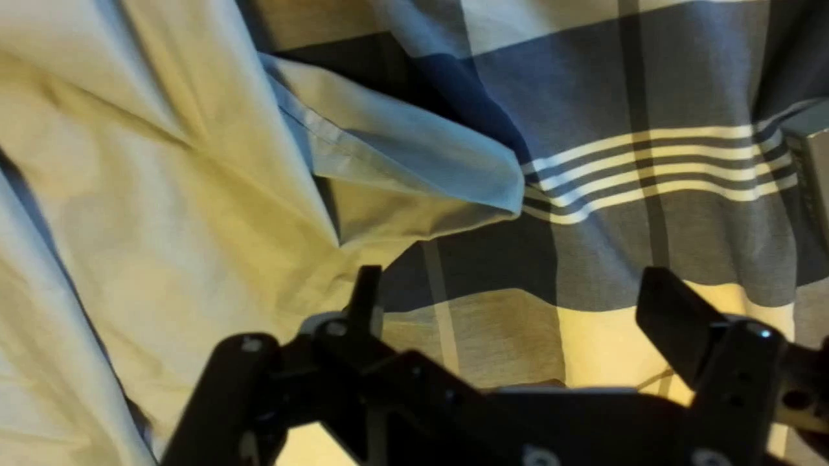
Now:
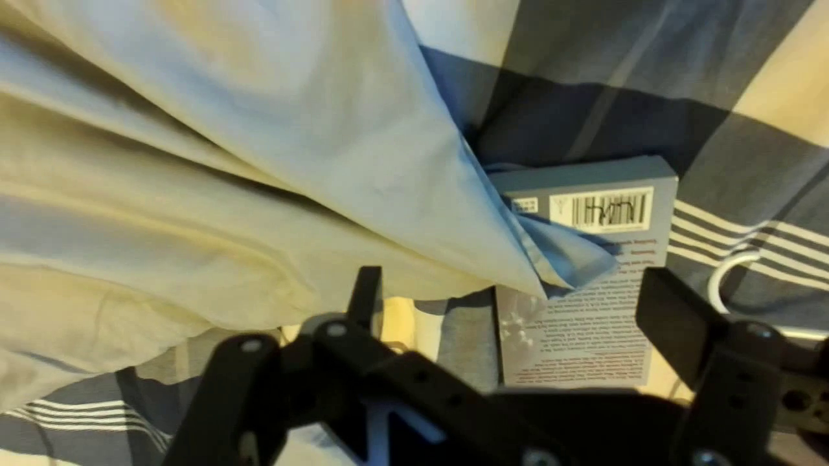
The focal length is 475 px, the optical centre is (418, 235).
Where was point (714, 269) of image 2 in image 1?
out of view
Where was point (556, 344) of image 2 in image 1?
out of view
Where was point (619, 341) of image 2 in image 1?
out of view
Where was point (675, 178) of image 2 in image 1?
out of view
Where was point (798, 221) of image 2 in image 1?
out of view
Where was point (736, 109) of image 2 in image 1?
out of view
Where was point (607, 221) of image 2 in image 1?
out of view
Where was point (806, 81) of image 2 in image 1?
out of view
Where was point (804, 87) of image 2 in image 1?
out of view
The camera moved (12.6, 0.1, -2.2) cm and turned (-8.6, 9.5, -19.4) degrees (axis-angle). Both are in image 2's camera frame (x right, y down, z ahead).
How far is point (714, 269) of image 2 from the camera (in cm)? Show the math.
Same point in image 1: out of view, so can't triangulate
Depth ≈ 31.4 cm
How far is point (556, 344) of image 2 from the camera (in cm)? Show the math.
Same point in image 1: out of view, so can't triangulate
Depth ≈ 33.0 cm
